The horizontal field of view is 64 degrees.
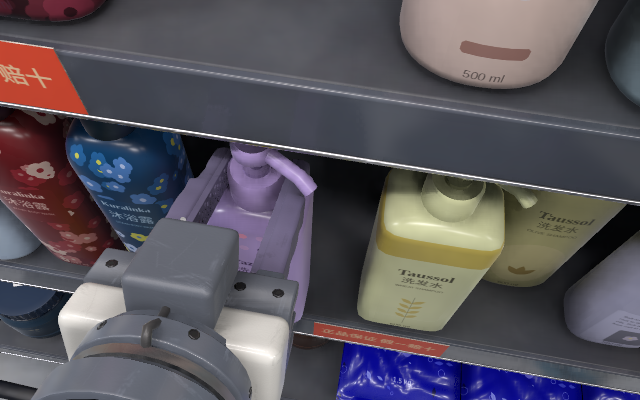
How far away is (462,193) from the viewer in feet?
0.963

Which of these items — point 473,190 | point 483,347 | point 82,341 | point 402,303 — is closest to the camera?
point 82,341

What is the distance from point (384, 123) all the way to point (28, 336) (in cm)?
85.4

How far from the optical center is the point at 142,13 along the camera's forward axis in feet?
0.742

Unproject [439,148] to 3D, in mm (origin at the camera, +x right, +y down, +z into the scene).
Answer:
(52, -22, 225)

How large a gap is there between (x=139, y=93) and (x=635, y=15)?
0.202 meters

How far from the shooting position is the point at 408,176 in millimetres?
328

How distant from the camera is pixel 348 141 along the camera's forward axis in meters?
0.232

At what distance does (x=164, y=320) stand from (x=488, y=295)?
0.372 meters

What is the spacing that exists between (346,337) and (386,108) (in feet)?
1.043

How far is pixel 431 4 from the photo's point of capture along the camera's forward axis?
7.29 inches

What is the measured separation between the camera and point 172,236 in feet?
0.618

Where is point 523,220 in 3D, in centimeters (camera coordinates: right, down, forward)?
(15.1, 1.5, 38.3)

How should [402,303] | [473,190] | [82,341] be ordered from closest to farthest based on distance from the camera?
[82,341] < [473,190] < [402,303]

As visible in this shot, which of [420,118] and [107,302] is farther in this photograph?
[420,118]

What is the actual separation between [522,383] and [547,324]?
1.106ft

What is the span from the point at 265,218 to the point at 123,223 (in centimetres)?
14.1

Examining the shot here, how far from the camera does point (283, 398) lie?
82.9 cm

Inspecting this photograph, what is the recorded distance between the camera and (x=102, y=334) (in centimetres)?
16.7

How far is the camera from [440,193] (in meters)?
0.294

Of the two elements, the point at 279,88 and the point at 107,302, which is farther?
the point at 279,88

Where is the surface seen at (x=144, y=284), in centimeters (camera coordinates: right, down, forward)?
(-5.8, 2.8, 17.0)

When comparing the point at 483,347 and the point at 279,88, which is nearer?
the point at 279,88
